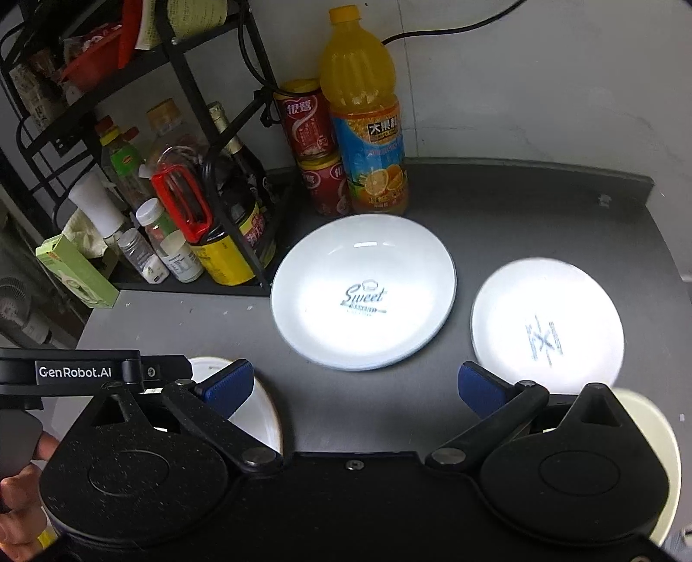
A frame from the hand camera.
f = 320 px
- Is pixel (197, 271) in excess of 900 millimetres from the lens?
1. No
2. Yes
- 1. No
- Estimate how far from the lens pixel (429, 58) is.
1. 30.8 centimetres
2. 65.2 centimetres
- 1. 30.8 centimetres
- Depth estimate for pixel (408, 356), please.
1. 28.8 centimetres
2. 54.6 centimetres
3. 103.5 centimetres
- 1. 28.8 centimetres
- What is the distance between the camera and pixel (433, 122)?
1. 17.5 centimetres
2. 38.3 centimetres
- 2. 38.3 centimetres
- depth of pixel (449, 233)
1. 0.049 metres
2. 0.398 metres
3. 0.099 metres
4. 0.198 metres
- 2. 0.398 metres
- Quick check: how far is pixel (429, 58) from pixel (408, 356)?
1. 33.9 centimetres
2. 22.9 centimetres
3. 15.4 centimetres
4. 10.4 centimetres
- 1. 33.9 centimetres
